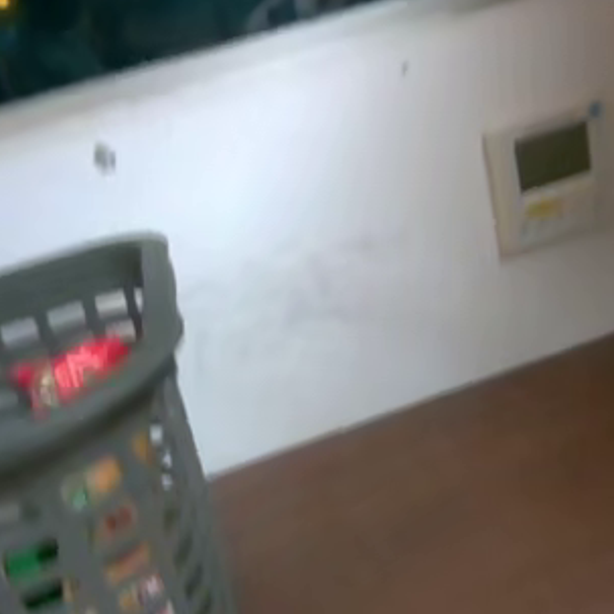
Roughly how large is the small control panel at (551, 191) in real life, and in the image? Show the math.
Physical size ≈ 12.0 cm
Endpoints: (541, 122), (559, 238)
Apparent size = √((559 − 541)² + (238 − 122)²) = 117 px
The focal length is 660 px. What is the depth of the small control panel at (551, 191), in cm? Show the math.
Distance = focal length × physical size ÷ apparent size = 660 × 12.0 ÷ 117 = 67.7 cm
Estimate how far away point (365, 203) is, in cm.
63.0
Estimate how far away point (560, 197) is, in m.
0.671
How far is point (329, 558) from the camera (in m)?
0.542
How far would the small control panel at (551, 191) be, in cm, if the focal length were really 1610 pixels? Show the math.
Distance = focal length × physical size ÷ apparent size = 1610 × 12.0 ÷ 117 = 165.1 cm
